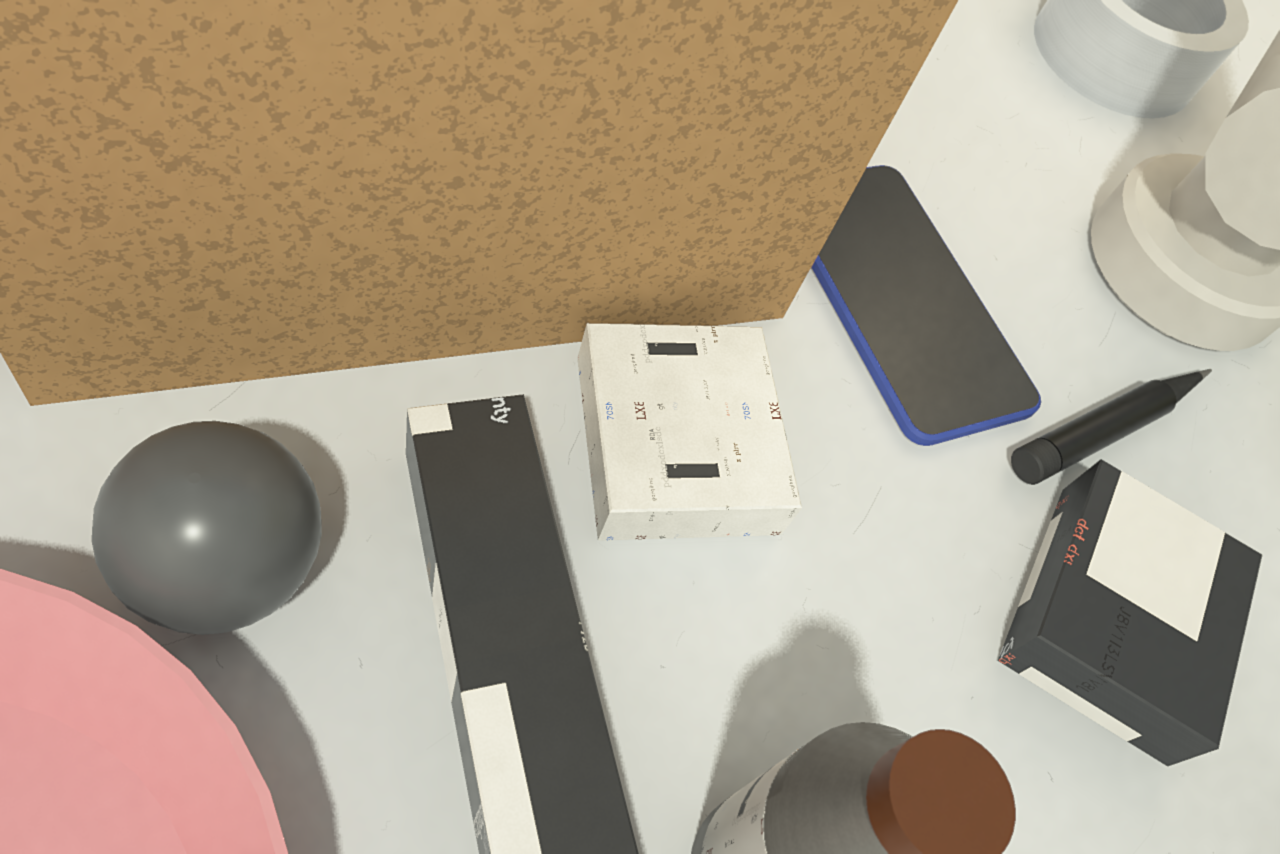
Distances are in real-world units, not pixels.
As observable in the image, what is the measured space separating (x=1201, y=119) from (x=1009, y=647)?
1.280 ft

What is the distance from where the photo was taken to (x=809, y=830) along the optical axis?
9.80 inches

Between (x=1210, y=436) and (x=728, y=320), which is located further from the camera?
(x=1210, y=436)

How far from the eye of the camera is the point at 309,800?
0.321 m

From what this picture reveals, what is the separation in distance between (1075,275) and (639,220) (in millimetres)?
262

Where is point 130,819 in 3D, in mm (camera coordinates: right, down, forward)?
(-151, 116, 304)

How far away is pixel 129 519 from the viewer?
29.2 cm

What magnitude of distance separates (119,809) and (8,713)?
0.046 m

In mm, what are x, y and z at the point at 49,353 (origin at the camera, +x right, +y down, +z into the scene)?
(-198, -25, 345)

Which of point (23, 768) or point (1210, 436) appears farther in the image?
point (1210, 436)

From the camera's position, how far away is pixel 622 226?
1.216 feet

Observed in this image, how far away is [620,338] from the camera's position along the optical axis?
0.403 m

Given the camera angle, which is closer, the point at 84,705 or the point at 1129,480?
the point at 84,705

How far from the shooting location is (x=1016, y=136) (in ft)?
1.839

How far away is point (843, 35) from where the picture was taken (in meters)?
0.319

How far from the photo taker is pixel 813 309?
0.467 meters

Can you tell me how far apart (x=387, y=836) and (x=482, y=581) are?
8.3 cm

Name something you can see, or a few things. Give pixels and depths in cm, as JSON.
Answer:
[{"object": "marker", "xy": [1100, 427], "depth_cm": 44.4}]
